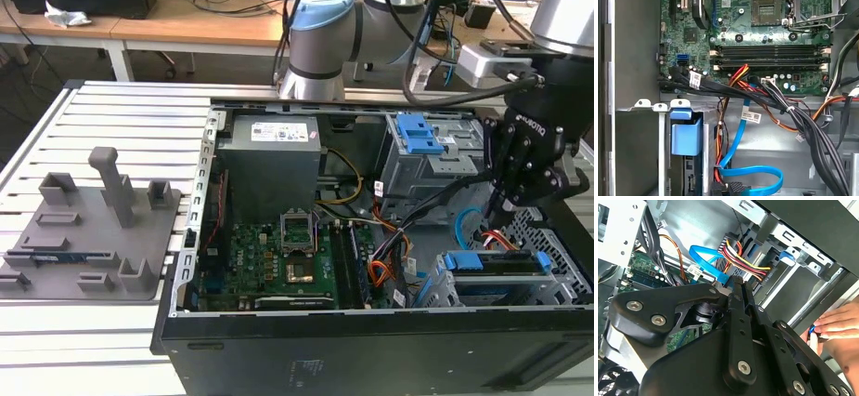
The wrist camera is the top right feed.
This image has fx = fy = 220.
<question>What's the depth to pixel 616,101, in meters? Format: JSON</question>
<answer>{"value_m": 0.177}</answer>
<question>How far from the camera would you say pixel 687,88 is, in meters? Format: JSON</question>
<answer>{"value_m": 0.259}</answer>
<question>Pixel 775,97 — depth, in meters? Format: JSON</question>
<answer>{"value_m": 0.257}</answer>
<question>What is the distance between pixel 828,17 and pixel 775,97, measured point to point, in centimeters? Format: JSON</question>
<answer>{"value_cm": 13.0}</answer>
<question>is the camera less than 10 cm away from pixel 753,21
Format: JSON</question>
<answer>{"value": false}</answer>
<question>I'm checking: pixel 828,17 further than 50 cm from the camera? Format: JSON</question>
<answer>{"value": false}</answer>
